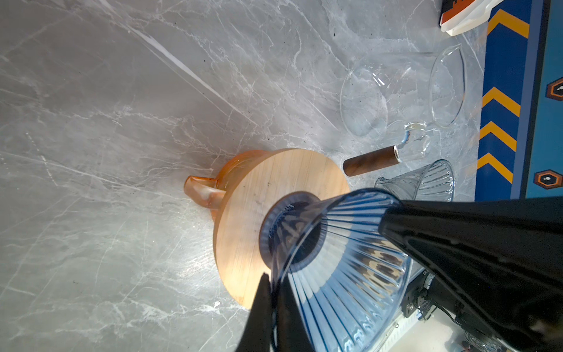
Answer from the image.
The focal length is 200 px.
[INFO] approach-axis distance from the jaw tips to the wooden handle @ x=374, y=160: 0.15 m
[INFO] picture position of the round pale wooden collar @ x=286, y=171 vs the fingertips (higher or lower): higher
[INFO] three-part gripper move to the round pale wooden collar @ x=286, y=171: right: 0.01 m, up: 0.03 m and forward: 0.06 m
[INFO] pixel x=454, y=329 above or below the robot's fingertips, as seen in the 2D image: below
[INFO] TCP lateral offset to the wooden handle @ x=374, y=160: right: 0.12 m
